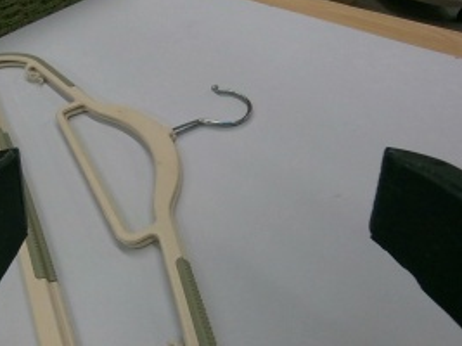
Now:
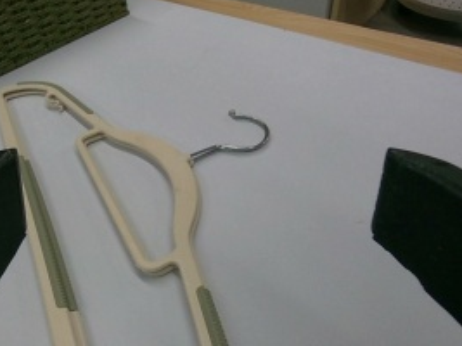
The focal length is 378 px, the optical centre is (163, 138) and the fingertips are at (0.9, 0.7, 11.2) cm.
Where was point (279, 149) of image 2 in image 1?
[262, 125]
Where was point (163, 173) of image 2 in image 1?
[145, 147]
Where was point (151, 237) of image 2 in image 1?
[131, 209]
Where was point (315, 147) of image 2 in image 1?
[297, 124]
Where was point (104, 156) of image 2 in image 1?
[85, 129]
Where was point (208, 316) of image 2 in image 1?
[187, 286]
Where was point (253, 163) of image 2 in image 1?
[235, 138]
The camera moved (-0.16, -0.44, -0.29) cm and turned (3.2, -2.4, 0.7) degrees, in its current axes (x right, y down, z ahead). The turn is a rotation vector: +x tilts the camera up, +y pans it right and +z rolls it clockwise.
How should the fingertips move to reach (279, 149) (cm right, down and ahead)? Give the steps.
Same point in image 1: (262, 125)
Lens distortion: small
With the camera's turn undone = (262, 125) rotated by (-3.2, 2.4, -0.7) degrees = (279, 145)
Parallax in y = 145 - 149 = -4 px, too small to triangulate
Depth ~ 30.4 cm
Right of the camera = (x - centre x) * depth / focal length = (279 - 163) * 30.4 / 378 = 9.3 cm
Down from the camera = (y - centre y) * depth / focal length = (149 - 138) * 30.4 / 378 = 0.9 cm
From the fingertips = (right, down, depth) - fingertips = (9.3, 0.9, 30.4) - (0.9, 0.7, 11.2) = (8.4, 0.2, 19.2) cm
If I closed now, would that point be between the fingertips? no
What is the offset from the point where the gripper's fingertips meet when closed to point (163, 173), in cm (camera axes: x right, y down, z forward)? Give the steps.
Same point in image 1: (145, 147)
Lens distortion: small
With the camera's turn undone = (145, 147) rotated by (-3.2, 2.4, -0.7) degrees = (161, 168)
Parallax in y = 168 - 173 = -5 px, too small to triangulate
Depth ~ 29.9 cm
Right of the camera = (x - centre x) * depth / focal length = (163 - 163) * 29.9 / 378 = 0.0 cm
Down from the camera = (y - centre y) * depth / focal length = (173 - 138) * 29.9 / 378 = 2.8 cm
From the fingertips = (right, down, depth) - fingertips = (0.0, 2.8, 29.9) - (0.9, 0.7, 11.2) = (-0.9, 2.1, 18.7) cm
If I closed now, would that point be between the fingertips? no
